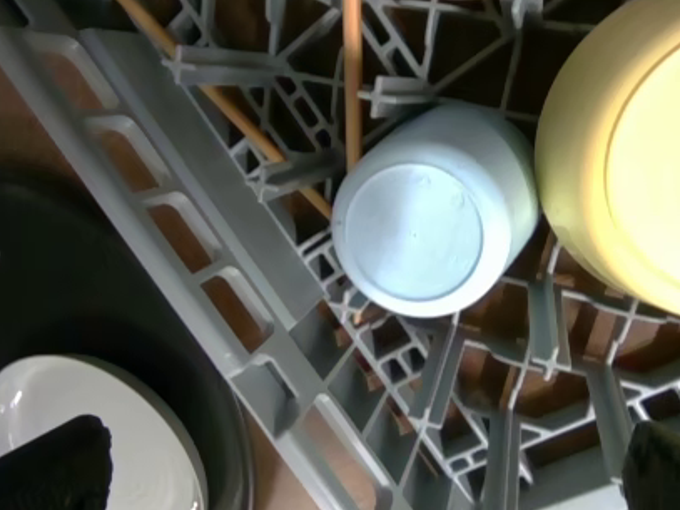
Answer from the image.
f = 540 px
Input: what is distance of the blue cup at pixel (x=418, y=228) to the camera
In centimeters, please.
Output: around 16.9cm
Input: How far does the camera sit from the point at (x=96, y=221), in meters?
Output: around 0.337m
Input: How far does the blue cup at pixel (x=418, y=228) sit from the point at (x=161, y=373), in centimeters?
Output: around 25.6cm
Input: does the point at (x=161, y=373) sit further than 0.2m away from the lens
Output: yes
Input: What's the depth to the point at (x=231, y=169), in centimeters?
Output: around 27.8cm
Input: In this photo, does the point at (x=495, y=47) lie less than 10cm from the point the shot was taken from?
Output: no
